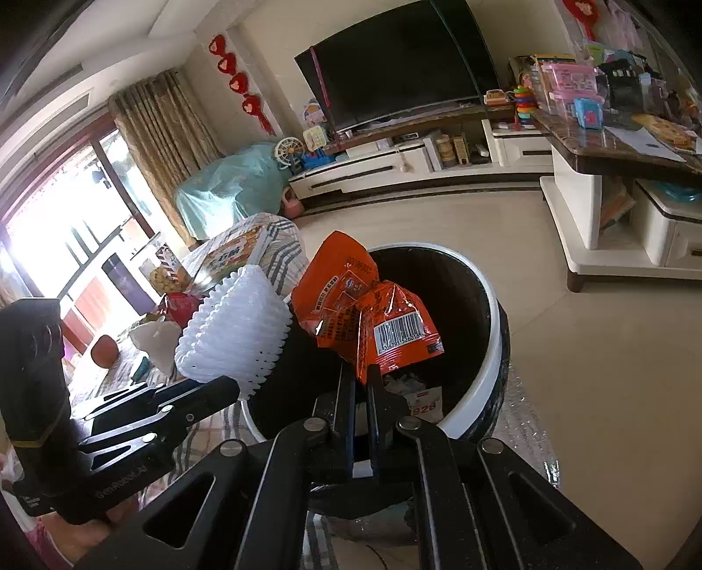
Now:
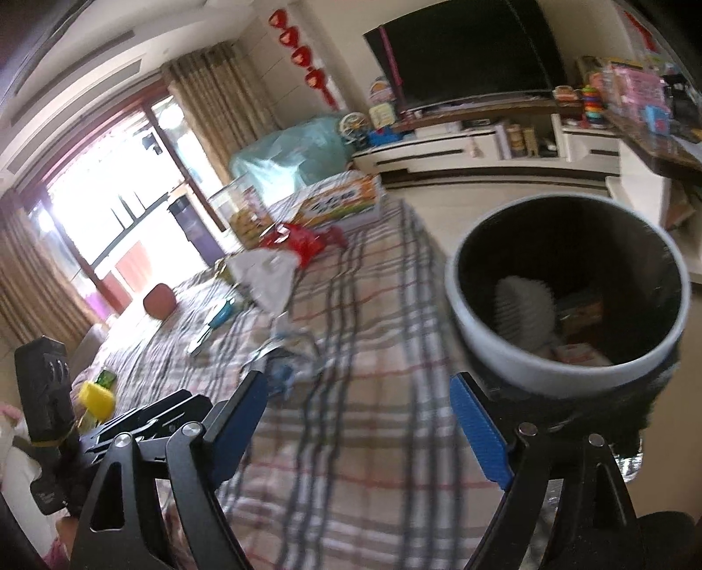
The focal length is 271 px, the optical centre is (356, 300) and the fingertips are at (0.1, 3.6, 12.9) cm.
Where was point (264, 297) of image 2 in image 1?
[157, 362]
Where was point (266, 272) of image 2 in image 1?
[152, 343]
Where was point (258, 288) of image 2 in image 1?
[151, 355]
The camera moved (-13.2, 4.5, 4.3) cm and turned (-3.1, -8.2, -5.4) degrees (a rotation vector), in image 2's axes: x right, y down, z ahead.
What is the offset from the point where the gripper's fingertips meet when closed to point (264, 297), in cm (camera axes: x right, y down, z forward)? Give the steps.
Same point in image 1: (157, 362)
Lens distortion: too large to triangulate
Depth ≈ 28.6 cm
Right of the camera ≈ -10.1 cm
Down from the camera ≈ -0.4 cm
From the fingertips = (right, down, depth) - fingertips = (-10.1, -0.4, 28.6) - (0.1, 3.6, 12.9) = (-10.2, -4.0, 15.7) cm
If I closed now, would that point be between the fingertips? no
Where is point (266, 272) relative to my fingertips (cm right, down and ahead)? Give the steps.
Same point in image 1: (152, 343)
Lens distortion: too large to triangulate
Depth ≈ 27.7 cm
Right of the camera ≈ -9.6 cm
Down from the camera ≈ -3.1 cm
From the fingertips = (right, down, depth) - fingertips = (-9.6, -3.1, 27.7) - (0.1, 3.6, 12.9) = (-9.7, -6.7, 14.8) cm
If I closed now, would that point be between the fingertips? no
